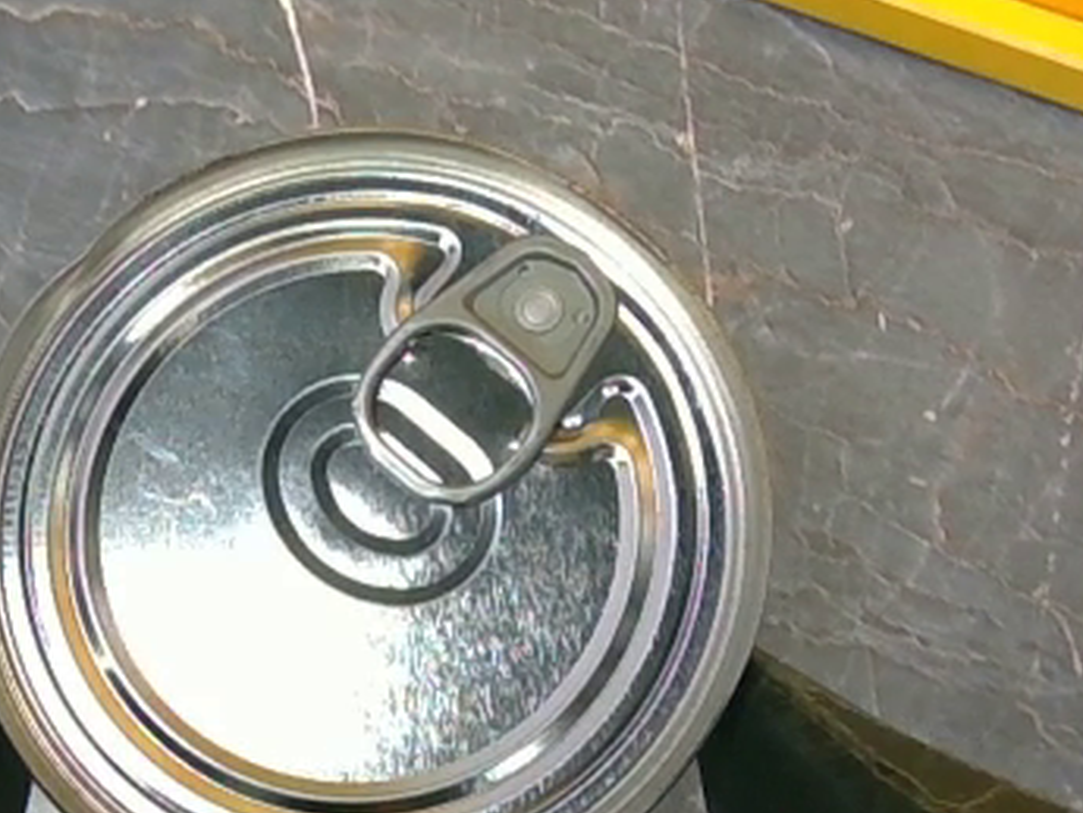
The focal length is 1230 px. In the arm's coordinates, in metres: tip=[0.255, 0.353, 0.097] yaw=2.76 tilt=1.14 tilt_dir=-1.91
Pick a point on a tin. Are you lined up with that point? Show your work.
Tin: pixel (365, 472)
Spot straight below the gripper: (361, 678)
Gap right in the picture ≈ 0.003 m
Gap up in the picture ≈ 0.020 m
Picture right, in the arm's axes = (cos(yaw), sin(yaw)) = (cos(2.76), sin(2.76)) = (-0.928, 0.372)
Picture up, in the arm's axes = (-sin(yaw), cos(yaw)) = (-0.372, -0.928)
Move = gap right × picture right + gap up × picture up = 0.003 × (-0.928, 0.372) + 0.020 × (-0.372, -0.928) = (-0.010, -0.017) m
New position = tip + move = (0.255, 0.353) + (-0.010, -0.017) = (0.245, 0.336) m
Length of the move = √((-0.010)² + (-0.017)²) = 0.01972 m
Lined up (within 0.02 m)? 0.01972 < 0.02, so yes
